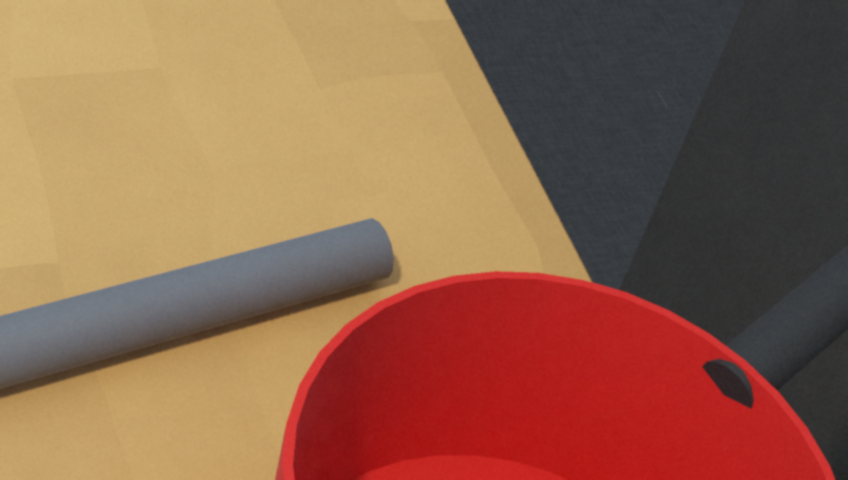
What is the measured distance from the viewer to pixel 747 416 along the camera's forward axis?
527mm

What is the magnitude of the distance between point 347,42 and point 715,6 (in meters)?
1.60

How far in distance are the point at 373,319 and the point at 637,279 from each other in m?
0.58

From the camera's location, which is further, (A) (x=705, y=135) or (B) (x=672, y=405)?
(A) (x=705, y=135)

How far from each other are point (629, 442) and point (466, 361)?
66 mm

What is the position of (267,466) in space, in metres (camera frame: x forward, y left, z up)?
(0.573, 0.055, -0.079)

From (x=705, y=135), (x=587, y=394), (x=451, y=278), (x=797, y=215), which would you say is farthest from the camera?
(x=705, y=135)

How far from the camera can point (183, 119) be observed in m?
0.69

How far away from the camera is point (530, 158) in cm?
196.0

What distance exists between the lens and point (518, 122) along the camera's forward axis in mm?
2004

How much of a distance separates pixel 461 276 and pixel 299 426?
76 millimetres

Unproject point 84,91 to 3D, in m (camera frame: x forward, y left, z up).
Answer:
(0.690, 0.143, 0.063)

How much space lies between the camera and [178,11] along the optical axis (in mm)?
741

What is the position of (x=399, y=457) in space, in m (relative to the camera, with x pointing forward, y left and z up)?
(0.579, 0.009, -0.077)

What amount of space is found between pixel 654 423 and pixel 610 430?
0.061ft

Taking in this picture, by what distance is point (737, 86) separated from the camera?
0.94m

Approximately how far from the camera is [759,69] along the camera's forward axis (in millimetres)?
919

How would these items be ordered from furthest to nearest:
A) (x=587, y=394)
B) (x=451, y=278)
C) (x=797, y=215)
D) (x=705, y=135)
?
1. (x=705, y=135)
2. (x=797, y=215)
3. (x=587, y=394)
4. (x=451, y=278)

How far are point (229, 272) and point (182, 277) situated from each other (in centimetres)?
1.8

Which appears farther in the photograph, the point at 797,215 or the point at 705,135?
the point at 705,135

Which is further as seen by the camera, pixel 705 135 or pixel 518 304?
pixel 705 135

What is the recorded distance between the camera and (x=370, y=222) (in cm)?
63.5

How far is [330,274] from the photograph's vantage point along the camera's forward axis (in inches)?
24.32
